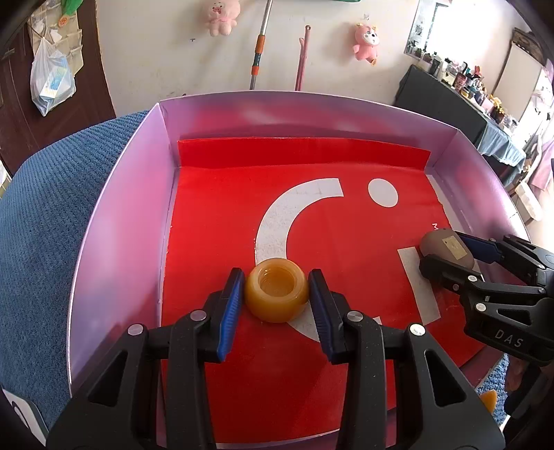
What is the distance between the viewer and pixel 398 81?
101.9 centimetres

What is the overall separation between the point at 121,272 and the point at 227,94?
132 millimetres

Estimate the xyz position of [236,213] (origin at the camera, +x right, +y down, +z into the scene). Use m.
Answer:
(-0.028, -0.006, 0.152)

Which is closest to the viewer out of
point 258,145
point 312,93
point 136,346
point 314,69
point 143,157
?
point 136,346

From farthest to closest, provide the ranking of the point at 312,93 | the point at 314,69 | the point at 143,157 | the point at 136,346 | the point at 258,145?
the point at 314,69 > the point at 258,145 > the point at 312,93 > the point at 143,157 > the point at 136,346

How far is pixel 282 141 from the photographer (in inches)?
6.58

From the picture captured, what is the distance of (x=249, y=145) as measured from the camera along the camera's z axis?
165 millimetres

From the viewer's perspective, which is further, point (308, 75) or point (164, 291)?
point (308, 75)

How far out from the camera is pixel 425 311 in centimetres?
11.9

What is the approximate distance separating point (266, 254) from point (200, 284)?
0.150ft

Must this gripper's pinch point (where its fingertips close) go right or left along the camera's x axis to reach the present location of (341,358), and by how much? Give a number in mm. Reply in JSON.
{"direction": "right", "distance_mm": 23}

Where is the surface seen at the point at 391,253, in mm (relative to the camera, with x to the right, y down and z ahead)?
(89, 25, 146)

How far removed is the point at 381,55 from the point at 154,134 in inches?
54.71

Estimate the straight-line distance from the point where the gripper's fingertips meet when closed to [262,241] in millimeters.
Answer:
25

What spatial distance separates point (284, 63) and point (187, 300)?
1192 millimetres

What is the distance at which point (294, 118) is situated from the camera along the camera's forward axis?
0.512 ft

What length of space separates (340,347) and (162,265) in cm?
11.4

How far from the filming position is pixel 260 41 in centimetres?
70.2

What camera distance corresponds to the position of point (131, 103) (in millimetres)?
895

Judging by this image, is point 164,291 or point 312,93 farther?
point 312,93

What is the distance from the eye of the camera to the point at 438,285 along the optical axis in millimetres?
130

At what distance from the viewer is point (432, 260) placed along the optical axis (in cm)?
12.5

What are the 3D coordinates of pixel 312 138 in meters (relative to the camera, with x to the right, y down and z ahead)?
(0.032, -0.070, 0.169)

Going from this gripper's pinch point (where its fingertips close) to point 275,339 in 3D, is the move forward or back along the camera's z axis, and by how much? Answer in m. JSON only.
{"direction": "back", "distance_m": 0.023}

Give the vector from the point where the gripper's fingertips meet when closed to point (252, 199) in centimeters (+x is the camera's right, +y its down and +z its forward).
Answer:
(-1.7, -5.1, 3.0)

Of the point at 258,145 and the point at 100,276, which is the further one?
the point at 258,145
